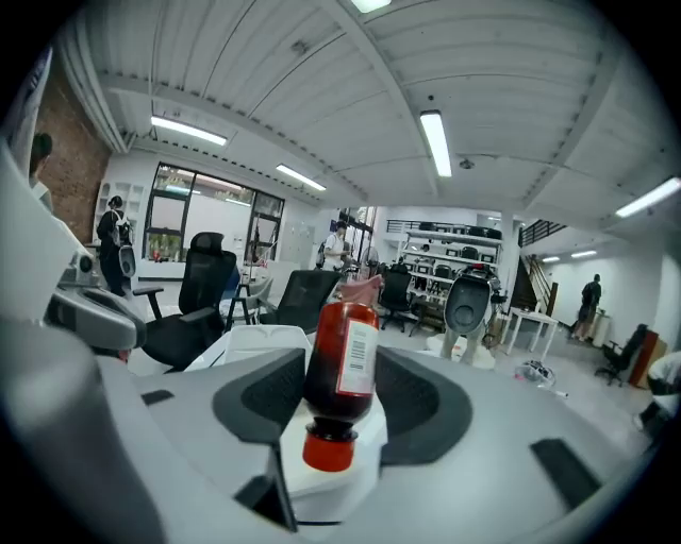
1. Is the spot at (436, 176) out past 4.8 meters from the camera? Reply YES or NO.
NO.
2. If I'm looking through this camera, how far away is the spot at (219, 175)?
3.05 meters.
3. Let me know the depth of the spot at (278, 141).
2.08 meters.
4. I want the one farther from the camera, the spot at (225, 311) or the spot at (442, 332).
The spot at (442, 332).
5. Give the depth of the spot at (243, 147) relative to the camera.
2.36 meters.
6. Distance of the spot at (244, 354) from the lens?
0.29 meters.
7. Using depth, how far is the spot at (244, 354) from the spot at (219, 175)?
4.63 meters.
